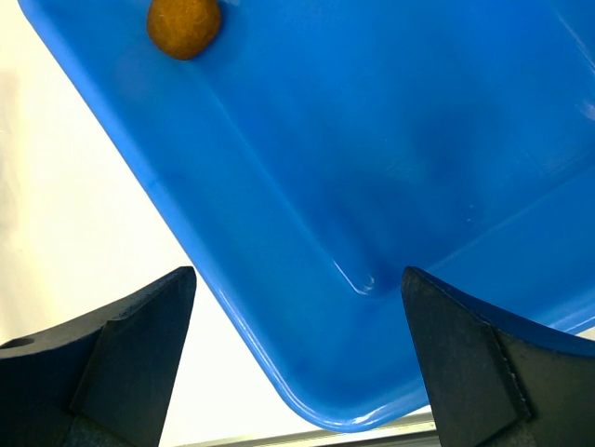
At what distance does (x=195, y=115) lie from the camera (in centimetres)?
31.1

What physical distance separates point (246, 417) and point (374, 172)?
290mm

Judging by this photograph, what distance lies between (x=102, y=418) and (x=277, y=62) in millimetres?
305

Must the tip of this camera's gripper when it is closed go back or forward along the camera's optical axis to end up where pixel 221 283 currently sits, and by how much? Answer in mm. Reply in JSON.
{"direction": "forward", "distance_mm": 76}

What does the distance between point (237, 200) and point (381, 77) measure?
0.501ft

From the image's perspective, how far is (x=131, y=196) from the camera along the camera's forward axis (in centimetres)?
39.8

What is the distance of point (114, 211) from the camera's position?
0.410 meters

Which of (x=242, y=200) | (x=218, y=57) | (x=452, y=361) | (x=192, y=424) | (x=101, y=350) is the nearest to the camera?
(x=101, y=350)

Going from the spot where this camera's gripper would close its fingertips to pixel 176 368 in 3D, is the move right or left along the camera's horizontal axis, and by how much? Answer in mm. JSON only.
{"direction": "left", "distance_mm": 42}

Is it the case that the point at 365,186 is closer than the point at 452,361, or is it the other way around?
the point at 452,361

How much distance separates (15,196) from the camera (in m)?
0.463

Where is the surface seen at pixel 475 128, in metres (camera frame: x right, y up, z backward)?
(0.133, 0.076, -0.277)

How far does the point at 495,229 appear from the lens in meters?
0.281

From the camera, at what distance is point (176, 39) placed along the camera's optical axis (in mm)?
302

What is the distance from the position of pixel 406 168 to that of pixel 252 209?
13.0 centimetres

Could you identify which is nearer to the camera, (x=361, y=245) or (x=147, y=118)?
(x=147, y=118)

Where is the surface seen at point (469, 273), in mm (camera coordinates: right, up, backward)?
(120, -32, -257)

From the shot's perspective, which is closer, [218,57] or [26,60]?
[218,57]

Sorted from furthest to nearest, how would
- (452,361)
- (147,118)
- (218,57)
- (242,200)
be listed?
(218,57)
(242,200)
(147,118)
(452,361)

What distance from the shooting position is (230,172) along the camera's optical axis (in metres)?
0.301

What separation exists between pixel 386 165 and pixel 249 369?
9.72 inches

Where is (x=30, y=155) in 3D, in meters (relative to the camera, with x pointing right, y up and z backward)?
(-0.334, 0.089, -0.443)

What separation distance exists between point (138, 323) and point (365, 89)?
26.4 centimetres

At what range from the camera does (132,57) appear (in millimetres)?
285

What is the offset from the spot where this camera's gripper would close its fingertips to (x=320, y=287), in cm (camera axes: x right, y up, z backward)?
(1.7, -3.0, -15.0)

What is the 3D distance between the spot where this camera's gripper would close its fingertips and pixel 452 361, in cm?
6.7

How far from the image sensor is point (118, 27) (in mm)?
290
